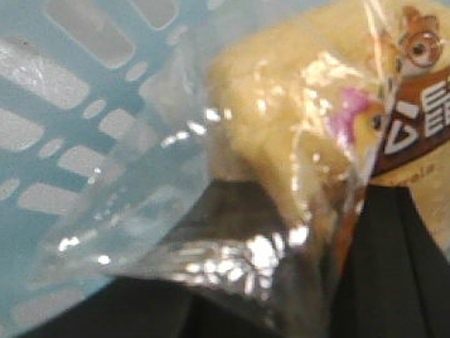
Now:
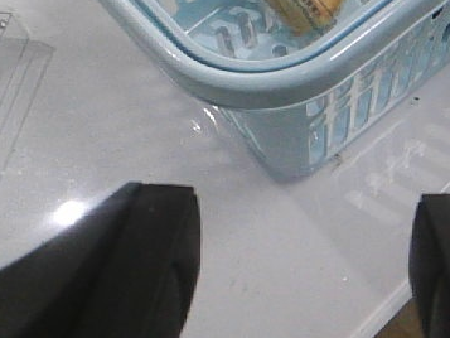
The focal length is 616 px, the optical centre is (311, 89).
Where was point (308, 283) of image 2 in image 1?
out of view
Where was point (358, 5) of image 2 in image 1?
hidden
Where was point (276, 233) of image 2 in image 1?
out of view
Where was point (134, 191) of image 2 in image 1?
on the gripper
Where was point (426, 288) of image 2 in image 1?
on the gripper
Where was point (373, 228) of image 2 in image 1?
out of view
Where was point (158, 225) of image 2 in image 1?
on the gripper
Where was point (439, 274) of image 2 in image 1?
on the gripper
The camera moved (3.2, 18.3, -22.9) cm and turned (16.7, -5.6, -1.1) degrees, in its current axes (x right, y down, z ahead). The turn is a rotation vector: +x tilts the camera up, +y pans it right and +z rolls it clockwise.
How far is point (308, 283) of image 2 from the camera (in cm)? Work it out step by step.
In image 1: out of view, so can't triangulate
Estimated depth ≈ 40.0 cm
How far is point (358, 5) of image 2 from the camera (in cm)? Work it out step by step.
In image 1: hidden, so can't triangulate
Estimated depth ≈ 49.9 cm
